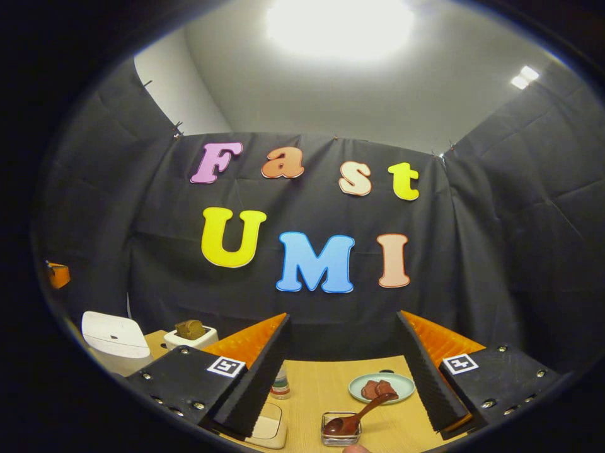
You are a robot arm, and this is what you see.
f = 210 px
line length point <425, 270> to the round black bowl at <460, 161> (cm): not in this picture
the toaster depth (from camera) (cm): 50
